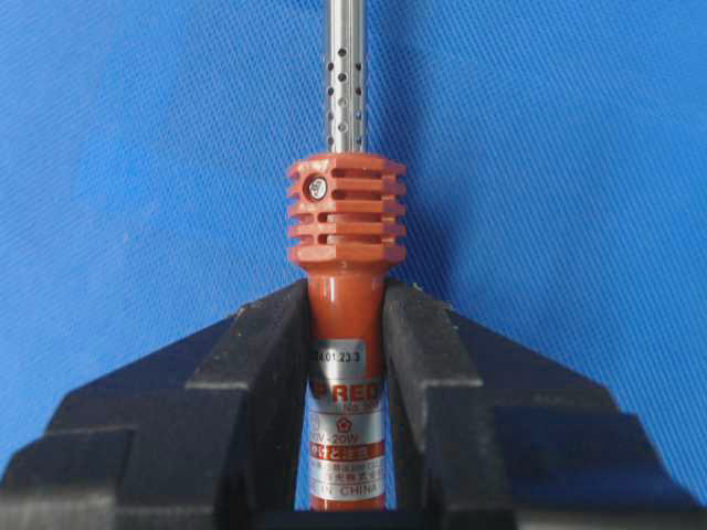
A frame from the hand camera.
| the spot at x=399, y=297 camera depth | 13.6 cm |
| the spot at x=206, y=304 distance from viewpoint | 16.3 cm |
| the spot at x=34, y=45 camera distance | 16.5 cm |
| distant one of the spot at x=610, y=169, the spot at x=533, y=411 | the spot at x=610, y=169 |
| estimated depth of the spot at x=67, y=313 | 16.5 cm |
